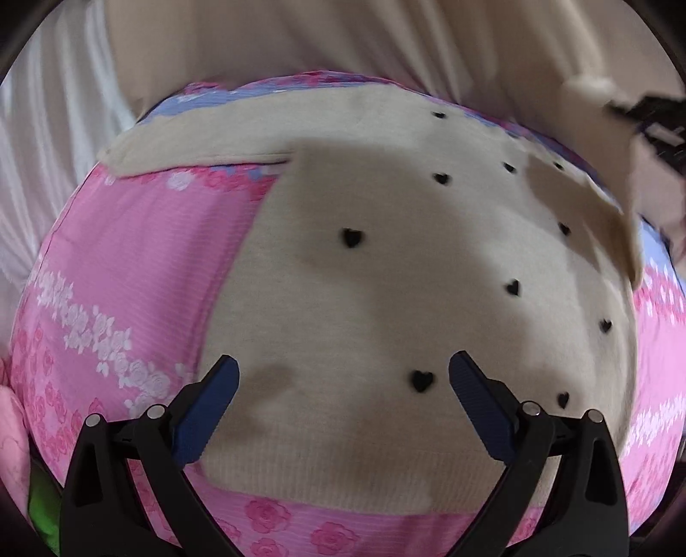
Q: Checking: how far is the surface at (537, 225) from my camera right now in metres? Round it. Leave out the unit.
A: 0.25
Q: If I'm looking through this camera, how far away is the surface at (245, 439) in metres? Round it. Leave out the unit.
A: 0.16
Q: Give the depth of the surface at (160, 226) relative to the camera. In metres, please. Round it. Leave out the unit.
A: 0.25
Q: What depth would a depth sensor at the camera report for the surface at (568, 265) in metres? Round it. Leave out the unit.
A: 0.23
Q: Which is closer to the camera if you compare the surface at (201, 407) and the surface at (392, 416)?
A: surface at (201, 407)
Q: Camera distance of the surface at (458, 442) in metres? Round it. Leave out the unit.
A: 0.16
